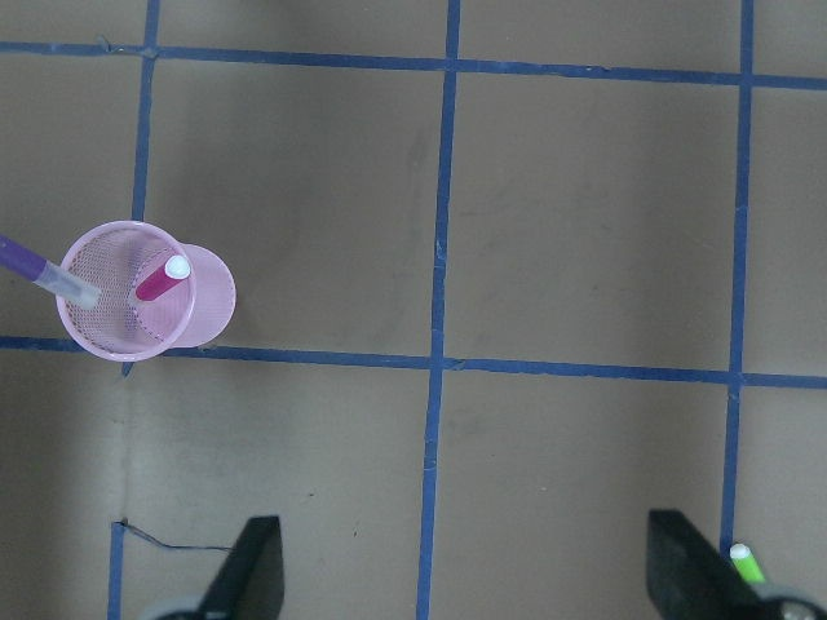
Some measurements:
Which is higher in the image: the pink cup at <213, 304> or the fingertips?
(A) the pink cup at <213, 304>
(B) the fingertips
(A) the pink cup at <213, 304>
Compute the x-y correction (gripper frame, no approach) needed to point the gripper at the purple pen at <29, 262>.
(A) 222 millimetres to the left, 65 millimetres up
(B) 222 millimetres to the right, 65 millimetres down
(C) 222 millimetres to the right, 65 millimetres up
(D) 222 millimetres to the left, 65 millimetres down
(A) 222 millimetres to the left, 65 millimetres up
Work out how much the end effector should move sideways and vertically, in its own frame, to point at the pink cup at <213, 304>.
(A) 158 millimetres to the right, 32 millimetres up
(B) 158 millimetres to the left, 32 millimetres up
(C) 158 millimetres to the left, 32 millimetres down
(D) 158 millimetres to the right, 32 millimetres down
(B) 158 millimetres to the left, 32 millimetres up
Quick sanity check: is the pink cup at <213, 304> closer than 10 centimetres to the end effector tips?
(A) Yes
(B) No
(B) No
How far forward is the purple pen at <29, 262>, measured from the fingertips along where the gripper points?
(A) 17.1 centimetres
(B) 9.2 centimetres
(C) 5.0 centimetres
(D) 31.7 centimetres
(A) 17.1 centimetres
